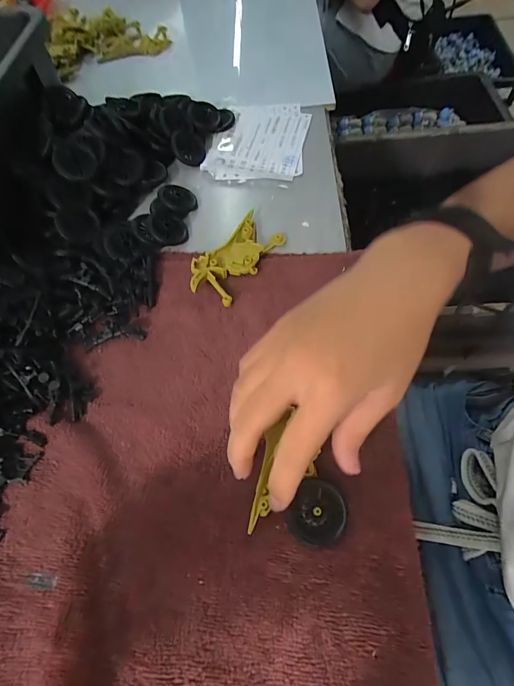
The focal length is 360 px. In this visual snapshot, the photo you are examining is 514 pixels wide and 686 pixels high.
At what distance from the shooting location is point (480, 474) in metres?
0.34

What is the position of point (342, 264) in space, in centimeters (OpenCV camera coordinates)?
(7.4, -6.8, 31.0)

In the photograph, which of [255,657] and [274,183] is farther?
[274,183]

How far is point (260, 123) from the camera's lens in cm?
42.5

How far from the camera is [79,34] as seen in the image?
1.729ft

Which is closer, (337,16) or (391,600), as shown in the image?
(391,600)

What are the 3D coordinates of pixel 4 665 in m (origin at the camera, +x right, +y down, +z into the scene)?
(-0.142, 0.181, 0.200)

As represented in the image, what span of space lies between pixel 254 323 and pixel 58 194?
218 millimetres

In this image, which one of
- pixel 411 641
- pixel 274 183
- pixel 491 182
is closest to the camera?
pixel 411 641

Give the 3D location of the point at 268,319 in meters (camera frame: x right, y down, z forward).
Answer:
(0.009, -0.019, 0.295)

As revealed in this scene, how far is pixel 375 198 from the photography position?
628 mm

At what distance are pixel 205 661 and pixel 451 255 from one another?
0.26 meters

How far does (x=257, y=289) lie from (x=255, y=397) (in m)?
0.14

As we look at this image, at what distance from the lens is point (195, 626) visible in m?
0.20

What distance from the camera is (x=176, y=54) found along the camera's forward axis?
828mm

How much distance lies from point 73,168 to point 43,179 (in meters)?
0.03

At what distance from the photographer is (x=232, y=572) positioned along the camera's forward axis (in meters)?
0.21

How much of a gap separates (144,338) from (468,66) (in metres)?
2.06

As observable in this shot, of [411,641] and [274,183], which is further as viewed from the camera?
[274,183]

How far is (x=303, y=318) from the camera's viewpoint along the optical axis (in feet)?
0.63

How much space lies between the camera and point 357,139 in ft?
2.01

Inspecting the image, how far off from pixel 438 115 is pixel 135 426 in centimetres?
110.2

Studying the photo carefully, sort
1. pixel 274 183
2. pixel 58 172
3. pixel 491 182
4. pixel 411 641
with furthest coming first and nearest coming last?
pixel 274 183, pixel 58 172, pixel 491 182, pixel 411 641
